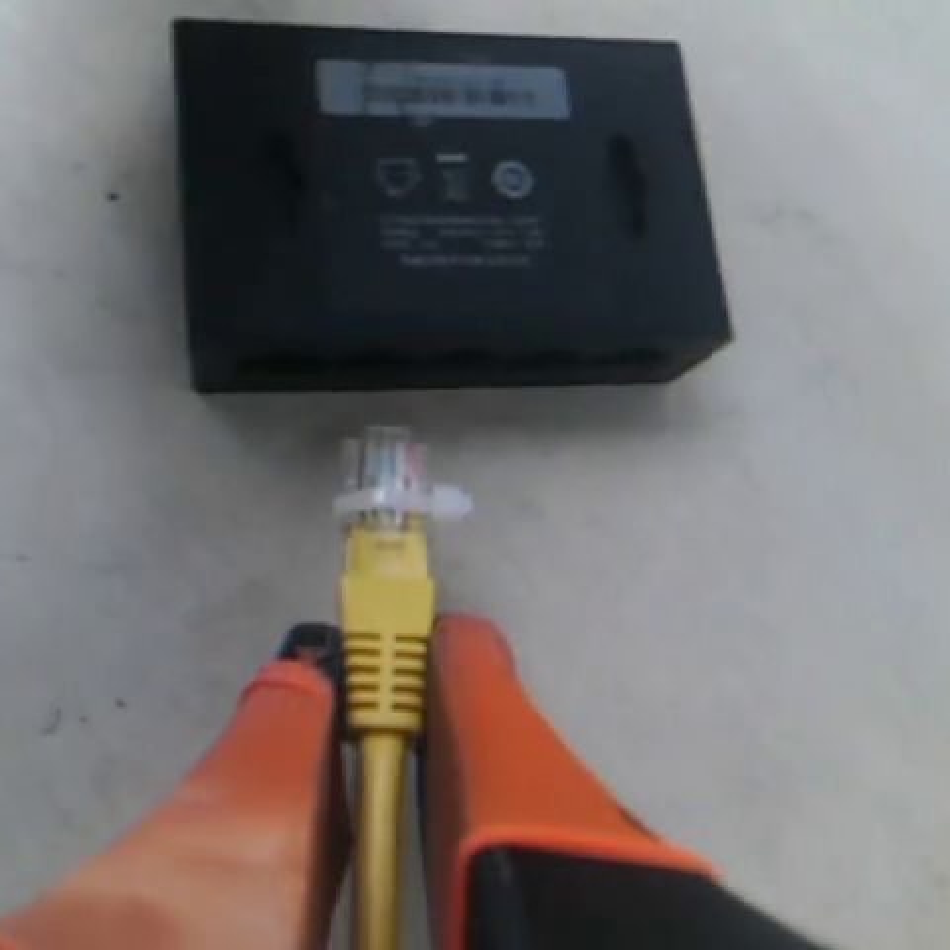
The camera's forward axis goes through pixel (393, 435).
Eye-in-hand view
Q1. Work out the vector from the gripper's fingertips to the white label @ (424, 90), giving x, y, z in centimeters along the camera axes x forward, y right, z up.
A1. (3.1, 0.5, 8.5)

